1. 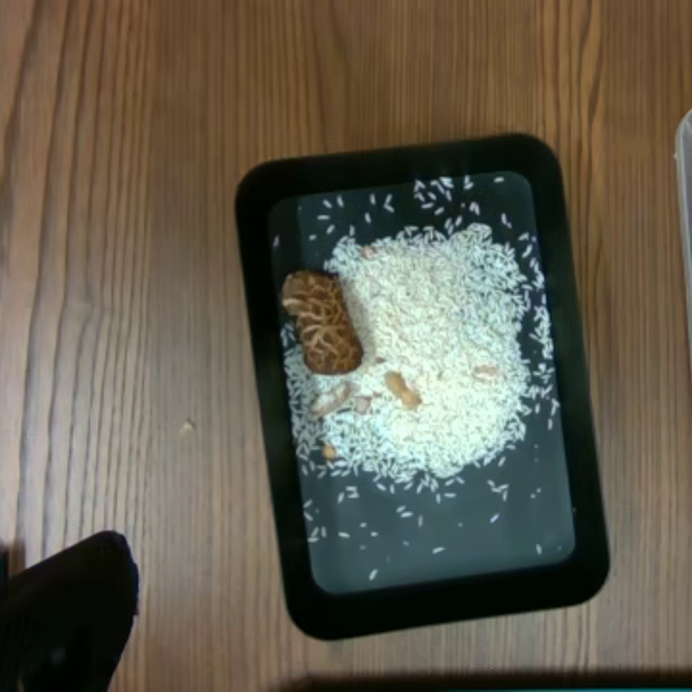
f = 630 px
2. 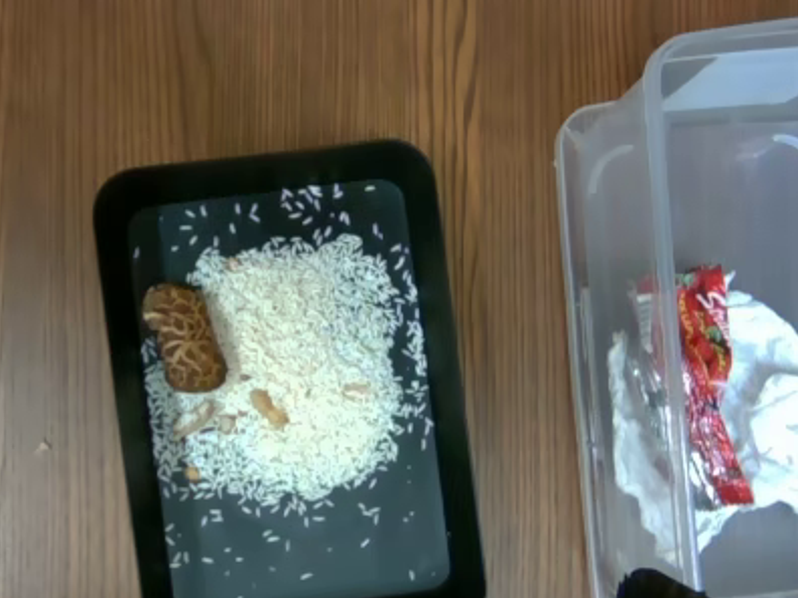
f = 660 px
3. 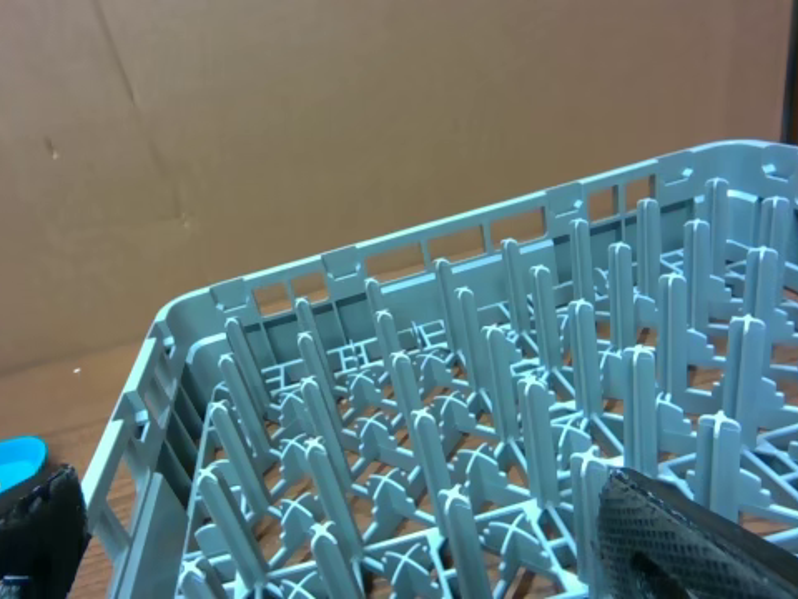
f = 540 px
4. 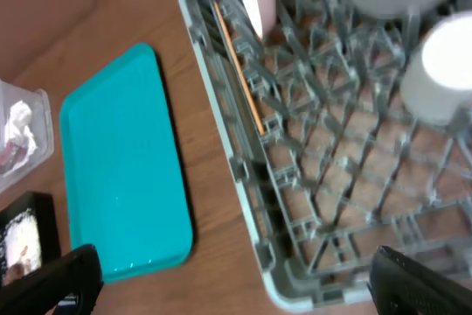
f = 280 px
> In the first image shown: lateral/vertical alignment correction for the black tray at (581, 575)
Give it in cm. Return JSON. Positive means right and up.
{"right_cm": 9.1, "up_cm": -22.9}
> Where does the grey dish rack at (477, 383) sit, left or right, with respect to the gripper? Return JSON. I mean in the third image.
{"value": "right"}
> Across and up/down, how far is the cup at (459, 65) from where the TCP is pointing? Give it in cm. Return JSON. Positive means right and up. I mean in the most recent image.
{"right_cm": 17.0, "up_cm": 4.6}
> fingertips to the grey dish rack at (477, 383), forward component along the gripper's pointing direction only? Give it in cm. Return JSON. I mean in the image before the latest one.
{"value_cm": 26.6}
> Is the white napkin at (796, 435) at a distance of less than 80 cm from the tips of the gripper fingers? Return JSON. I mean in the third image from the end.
{"value": true}
